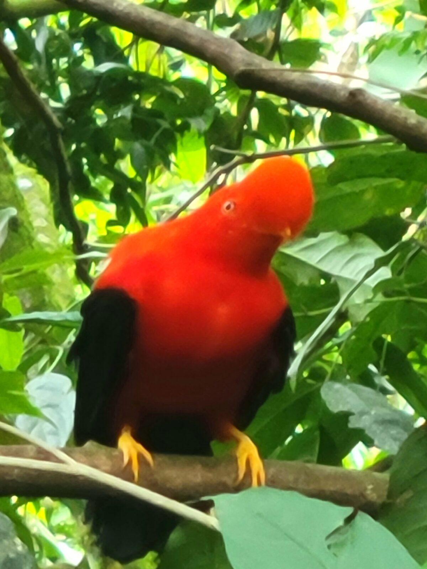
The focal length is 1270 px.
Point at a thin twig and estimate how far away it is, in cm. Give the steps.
Pixel: (269, 153)
Edge pixels: (164, 220), (393, 136)
Span in pixels = √((393 − 164)² + (220 − 136)²) = 244 px
Real span ≈ 17.4 cm
Depth = focal length × real span ÷ span in pixels = 1270 × 17.4 ÷ 244 = 90.6 cm
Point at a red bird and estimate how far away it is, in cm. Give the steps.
Pixel: (189, 339)
Edge pixels: (101, 544), (266, 160)
Span in pixels = √((266 − 101)² + (544 − 160)²) = 418 px
Real span ≈ 31.0 cm
Depth = focal length × real span ÷ span in pixels = 1270 × 31.0 ÷ 418 = 94.2 cm
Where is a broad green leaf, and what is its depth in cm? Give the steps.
Pixel: (341, 260)
Edge pixels: (291, 243), (388, 277)
Span in pixels = √((388 − 291)² + (277 − 243)²) = 103 px
Real span ≈ 7.6 cm
Depth = focal length × real span ÷ span in pixels = 1270 × 7.6 ÷ 103 = 93.7 cm
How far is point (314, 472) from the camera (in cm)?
88.1
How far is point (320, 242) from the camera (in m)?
0.959
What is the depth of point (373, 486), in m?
0.885
